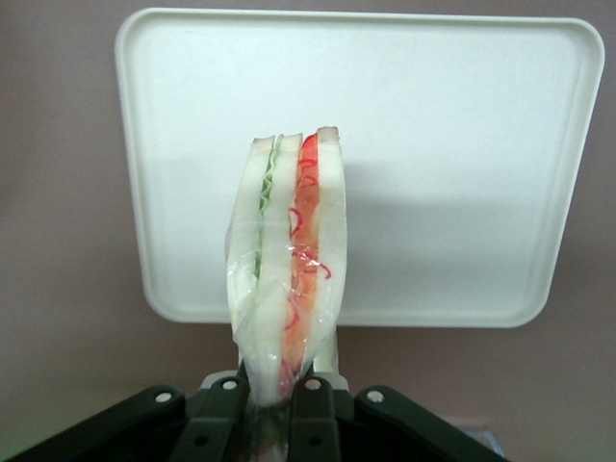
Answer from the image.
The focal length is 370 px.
> Which one is closer up, the sandwich at x=289, y=260 or the surface at x=373, y=60?
the sandwich at x=289, y=260
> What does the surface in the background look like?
It is a plain, smooth-looking greyish-brown surface.
> Who's closer to the camera, the surface at x=323, y=342 or the surface at x=540, y=167?
the surface at x=323, y=342
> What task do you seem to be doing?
Moving a wrapped sandwich to or from a tray
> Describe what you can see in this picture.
My black gripper is holding a plastic-wrapped sandwich with green and orange-red fillings in front of an empty white tray on a greyish-brown surface.
> Which one is more distant from the lens: the surface at x=328, y=230 or the surface at x=391, y=116?
the surface at x=391, y=116
> please estimate depth for the surface at x=461, y=445
A rough figure will do.
90 mm
